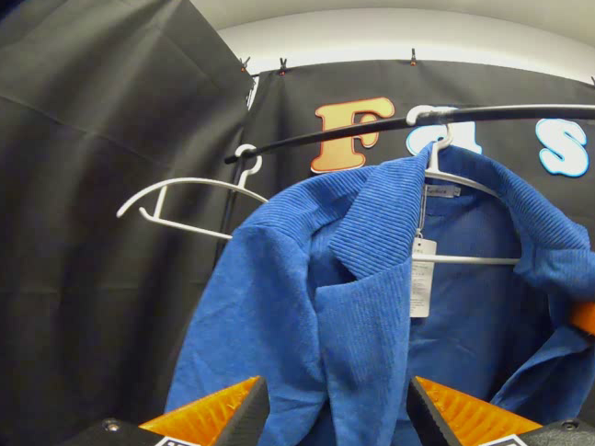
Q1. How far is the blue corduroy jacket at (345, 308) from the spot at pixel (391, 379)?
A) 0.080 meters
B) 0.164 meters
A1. A

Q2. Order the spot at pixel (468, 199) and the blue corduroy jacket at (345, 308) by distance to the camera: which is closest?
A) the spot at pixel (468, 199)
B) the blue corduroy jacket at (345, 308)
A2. B

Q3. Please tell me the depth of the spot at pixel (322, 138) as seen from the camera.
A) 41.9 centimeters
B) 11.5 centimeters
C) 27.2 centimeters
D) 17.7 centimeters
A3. A

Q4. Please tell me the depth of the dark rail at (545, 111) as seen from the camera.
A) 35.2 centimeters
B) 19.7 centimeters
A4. B

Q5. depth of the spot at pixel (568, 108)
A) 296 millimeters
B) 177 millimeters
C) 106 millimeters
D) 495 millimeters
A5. B

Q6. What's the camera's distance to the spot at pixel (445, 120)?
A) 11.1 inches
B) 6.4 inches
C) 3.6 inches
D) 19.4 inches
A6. A

